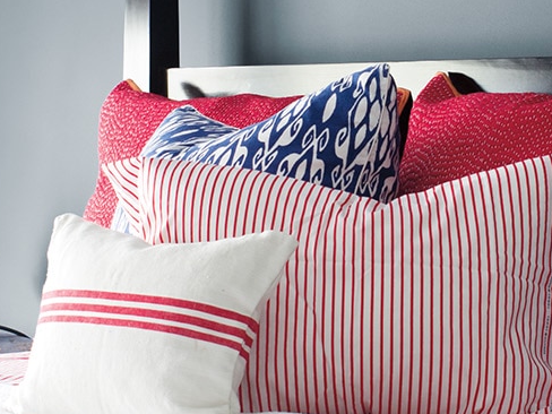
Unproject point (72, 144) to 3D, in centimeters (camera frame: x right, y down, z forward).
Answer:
(-44, -14, 329)

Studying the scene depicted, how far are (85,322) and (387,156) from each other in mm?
511

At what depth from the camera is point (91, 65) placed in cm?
323

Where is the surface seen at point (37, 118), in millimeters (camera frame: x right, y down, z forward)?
(-524, -196, 3363)

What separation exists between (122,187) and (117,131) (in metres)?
0.42

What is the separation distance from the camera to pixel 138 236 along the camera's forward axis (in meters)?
1.86

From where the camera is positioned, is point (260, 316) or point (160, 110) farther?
point (160, 110)

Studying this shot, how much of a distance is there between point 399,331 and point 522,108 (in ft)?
1.61

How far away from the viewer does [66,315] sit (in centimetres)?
174

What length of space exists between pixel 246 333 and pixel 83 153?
5.40ft

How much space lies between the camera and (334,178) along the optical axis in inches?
77.4

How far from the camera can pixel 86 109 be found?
324 cm

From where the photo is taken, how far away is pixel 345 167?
1969 millimetres

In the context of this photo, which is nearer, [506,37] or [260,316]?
[260,316]

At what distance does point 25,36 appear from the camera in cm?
338

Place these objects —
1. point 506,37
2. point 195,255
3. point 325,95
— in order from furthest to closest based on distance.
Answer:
point 506,37
point 325,95
point 195,255

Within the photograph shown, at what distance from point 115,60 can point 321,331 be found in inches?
60.8

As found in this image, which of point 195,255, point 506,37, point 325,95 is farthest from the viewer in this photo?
point 506,37

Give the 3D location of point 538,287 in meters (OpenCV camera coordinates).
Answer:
(0.31, 0.10, 1.76)

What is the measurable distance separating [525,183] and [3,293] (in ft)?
6.38

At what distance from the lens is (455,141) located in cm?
207

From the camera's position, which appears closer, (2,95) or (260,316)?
(260,316)

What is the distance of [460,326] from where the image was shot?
5.62 ft
